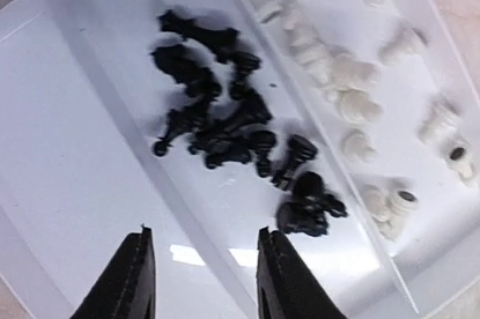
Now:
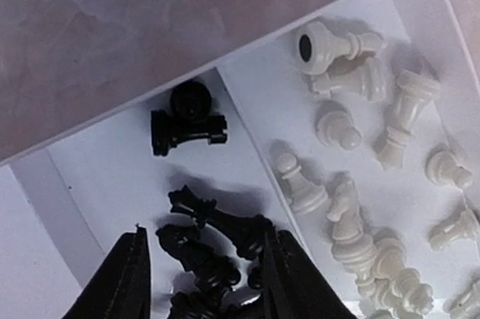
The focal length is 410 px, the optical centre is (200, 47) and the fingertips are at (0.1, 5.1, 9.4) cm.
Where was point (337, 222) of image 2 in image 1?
[292, 30]
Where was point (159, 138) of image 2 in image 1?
out of view
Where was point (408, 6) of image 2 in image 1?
out of view
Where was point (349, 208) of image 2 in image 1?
[301, 19]
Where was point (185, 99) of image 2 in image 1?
out of view
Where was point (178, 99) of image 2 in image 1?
out of view
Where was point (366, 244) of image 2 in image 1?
[318, 46]
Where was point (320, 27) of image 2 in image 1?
out of view
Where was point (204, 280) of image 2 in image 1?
[191, 88]
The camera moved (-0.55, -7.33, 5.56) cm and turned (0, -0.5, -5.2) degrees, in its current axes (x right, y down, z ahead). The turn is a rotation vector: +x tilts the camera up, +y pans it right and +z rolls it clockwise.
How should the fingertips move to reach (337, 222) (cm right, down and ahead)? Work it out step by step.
Same point in image 1: (292, 30)
Lens distortion: too large to triangulate
Depth: about 14.9 cm
Right of the camera: about 5.5 cm
Down from the camera: about 7.1 cm
Offset = (right, down, depth) - fingertips = (5.5, 7.1, 14.9) - (0.1, 5.1, 9.4) = (5.4, 2.0, 5.5) cm
Between the fingers? no
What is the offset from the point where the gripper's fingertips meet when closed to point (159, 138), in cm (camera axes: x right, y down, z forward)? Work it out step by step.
Same point in image 1: out of view, so can't triangulate
Depth: about 14.9 cm
Right of the camera = (x - centre x) * depth / focal length = (159 - 200) * 14.9 / 410 = -1.5 cm
Down from the camera = (y - centre y) * depth / focal length = (138 - 47) * 14.9 / 410 = 3.3 cm
Offset = (right, down, depth) - fingertips = (-1.5, 3.3, 14.9) - (0.1, 5.1, 9.4) = (-1.6, -1.8, 5.5) cm
Between the fingers? no
